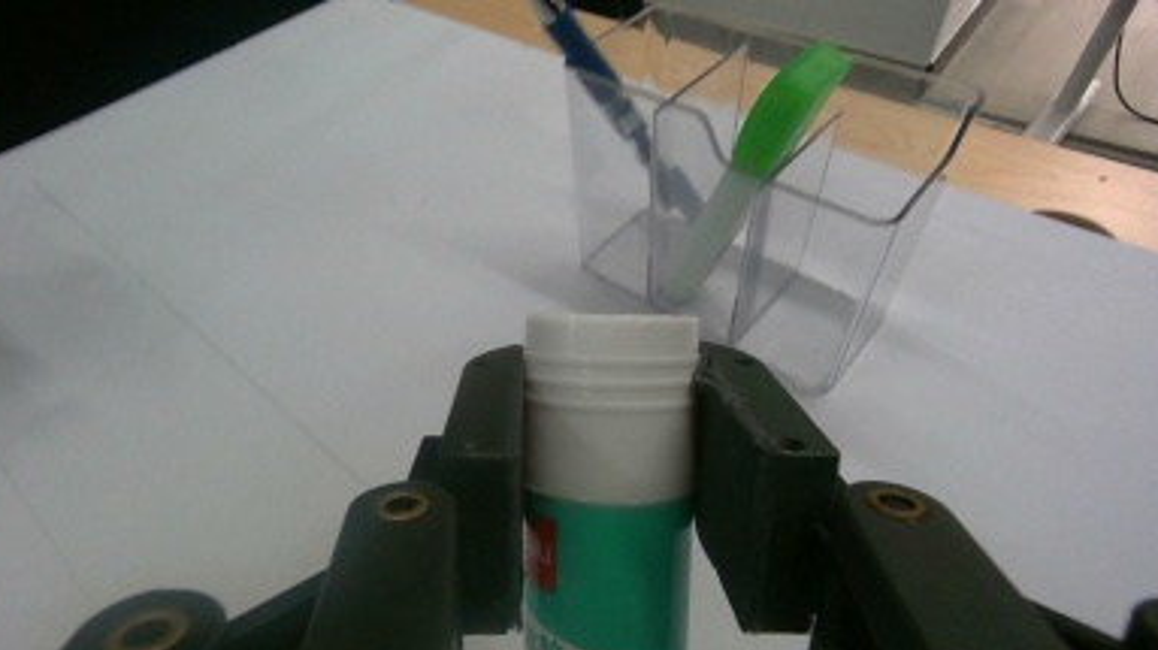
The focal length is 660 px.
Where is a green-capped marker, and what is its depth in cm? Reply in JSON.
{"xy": [757, 167], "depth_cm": 21.8}
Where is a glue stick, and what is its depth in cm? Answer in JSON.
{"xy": [606, 500], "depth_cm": 9.0}
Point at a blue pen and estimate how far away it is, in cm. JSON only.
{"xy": [621, 113], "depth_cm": 23.2}
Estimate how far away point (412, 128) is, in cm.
40.8
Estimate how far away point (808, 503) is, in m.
0.074
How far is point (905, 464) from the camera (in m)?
0.235
